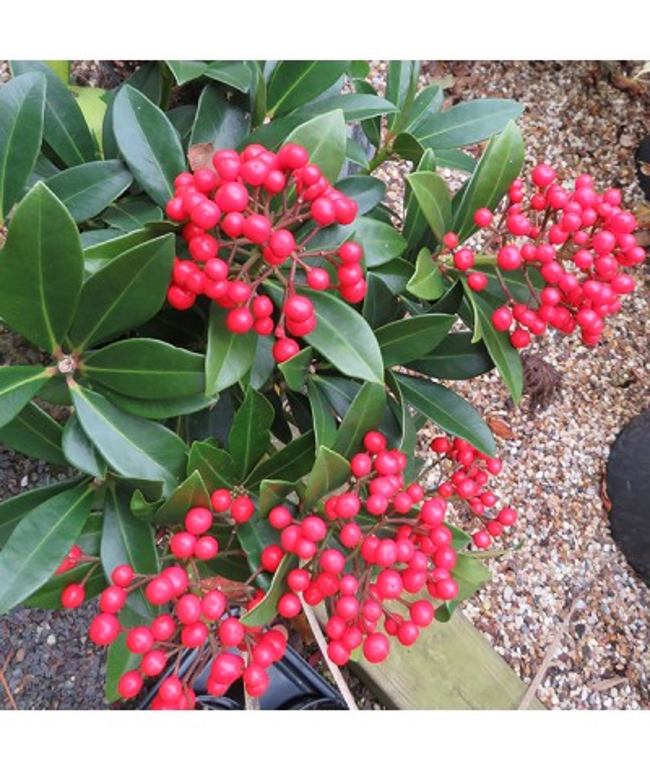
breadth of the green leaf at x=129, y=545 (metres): 0.023
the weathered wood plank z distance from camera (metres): 0.748
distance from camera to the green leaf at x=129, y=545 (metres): 0.497
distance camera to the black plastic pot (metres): 0.707
